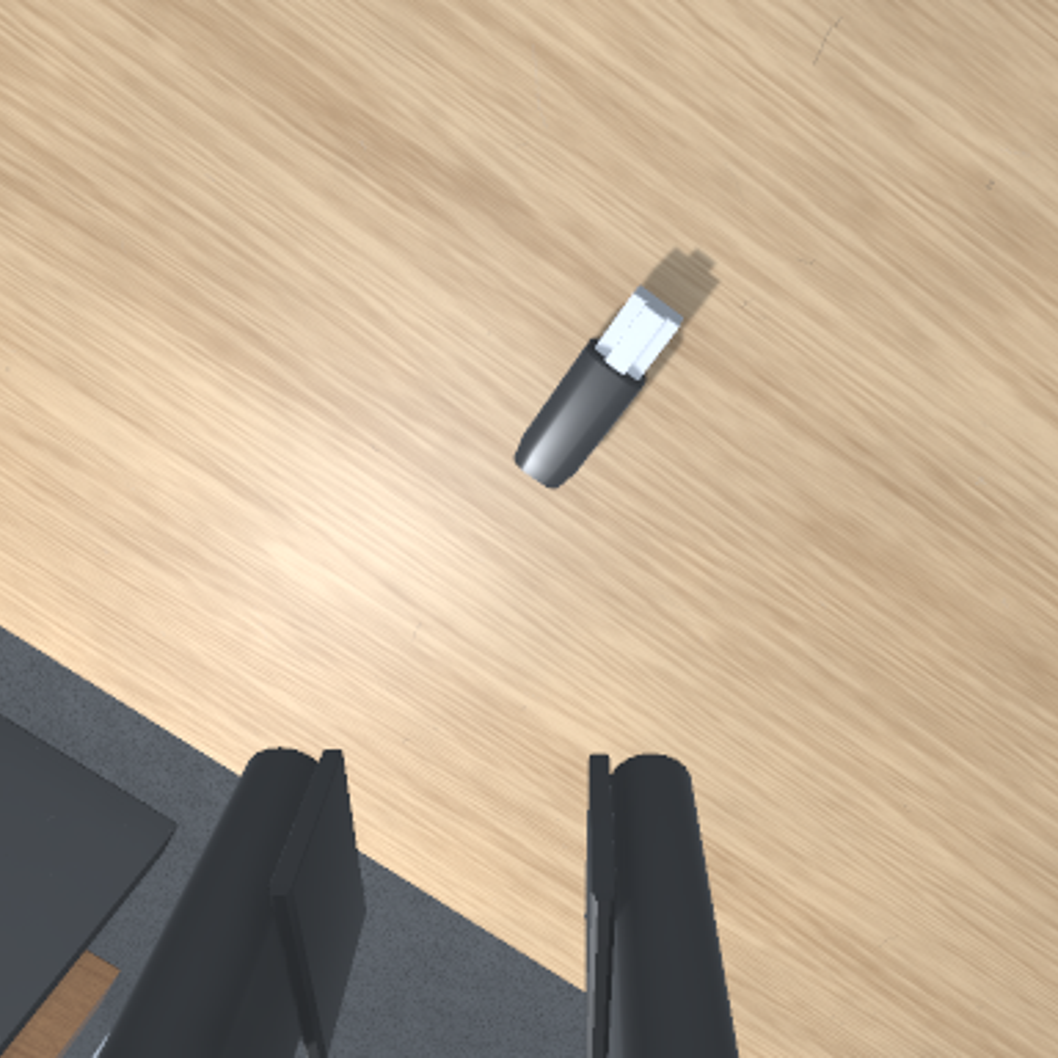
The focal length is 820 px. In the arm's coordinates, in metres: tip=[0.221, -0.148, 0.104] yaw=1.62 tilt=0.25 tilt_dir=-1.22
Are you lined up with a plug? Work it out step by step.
Plug: at (596, 389)
Spot straight below the gripper: (657, 399)
Error right in the image: about -0.012 m
Error up in the image: about 0.006 m
Image right, in the arm's axes = (cos(yaw), sin(yaw)) = (cos(1.62), sin(1.62)) = (-0.049, 0.999)
Image up, in the arm's axes = (-sin(yaw), cos(yaw)) = (-0.999, -0.049)
Move = error right * image right + error up * image up = -0.012 * (-0.049, 0.999) + 0.006 * (-0.999, -0.049) = (-0.005, -0.012) m
New position = tip + move = (0.221, -0.148) + (-0.005, -0.012) = (0.216, -0.160) m
Length of the move = sqrt((-0.005)^2 + (-0.012)^2) = 0.013 m
Lined up (within 0.02 m)? 0.013 < 0.02, so yes
